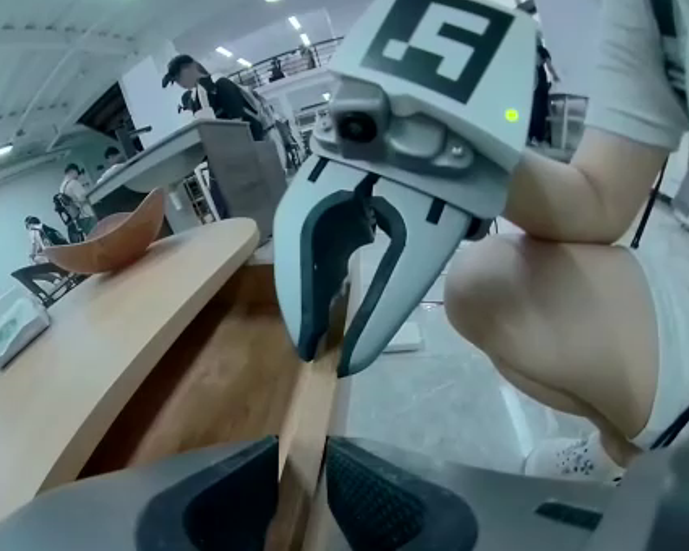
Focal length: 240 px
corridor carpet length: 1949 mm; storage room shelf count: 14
Which is nearer in depth, the spot at pixel (420, 362) or the spot at pixel (355, 136)? Answer: The spot at pixel (355, 136)
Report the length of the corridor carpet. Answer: 1949 mm
How much farther away does the spot at pixel (164, 154) sit than the spot at pixel (381, 433)? Answer: 28.8 centimetres
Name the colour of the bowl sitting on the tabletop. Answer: brown
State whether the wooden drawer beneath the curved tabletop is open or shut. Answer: open
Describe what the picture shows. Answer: A white and black hand-held gripper with a square marker on top is at the edge of an open wooden drawer, with a person's bare arm and knee beside it and other people in a large room behind.
